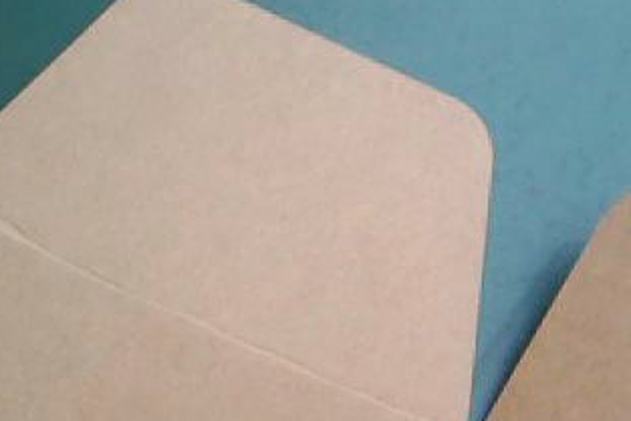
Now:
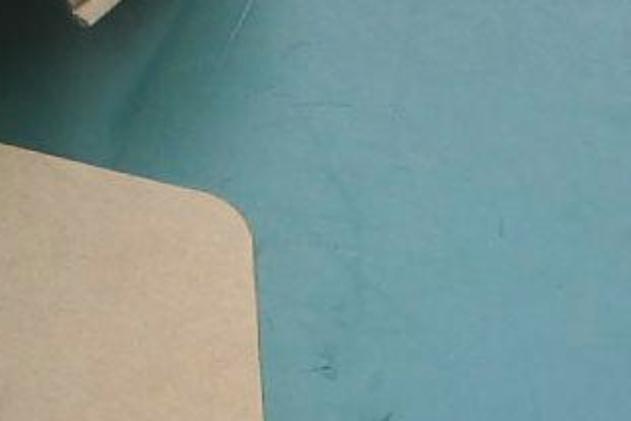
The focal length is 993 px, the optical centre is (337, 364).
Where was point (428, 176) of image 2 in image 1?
out of view
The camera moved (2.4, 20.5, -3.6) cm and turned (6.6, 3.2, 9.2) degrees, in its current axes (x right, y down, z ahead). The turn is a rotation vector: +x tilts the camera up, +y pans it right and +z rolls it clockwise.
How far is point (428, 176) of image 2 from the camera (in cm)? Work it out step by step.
In image 1: out of view, so can't triangulate
Estimated depth: about 30.9 cm
